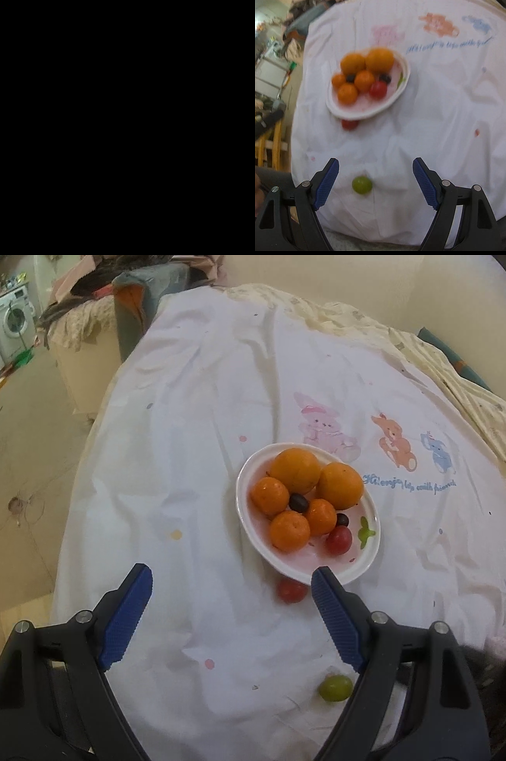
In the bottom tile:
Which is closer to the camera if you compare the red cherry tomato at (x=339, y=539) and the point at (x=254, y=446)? The red cherry tomato at (x=339, y=539)
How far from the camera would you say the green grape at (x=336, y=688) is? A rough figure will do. 17 cm
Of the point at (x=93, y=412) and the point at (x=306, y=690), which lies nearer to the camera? The point at (x=306, y=690)
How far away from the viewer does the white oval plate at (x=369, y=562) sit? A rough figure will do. 26 cm
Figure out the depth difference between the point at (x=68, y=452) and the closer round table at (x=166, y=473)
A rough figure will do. 54 cm
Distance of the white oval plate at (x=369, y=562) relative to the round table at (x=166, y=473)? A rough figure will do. 25 cm
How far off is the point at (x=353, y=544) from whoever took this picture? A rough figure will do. 29 cm
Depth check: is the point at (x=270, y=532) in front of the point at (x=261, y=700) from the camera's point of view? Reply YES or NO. NO
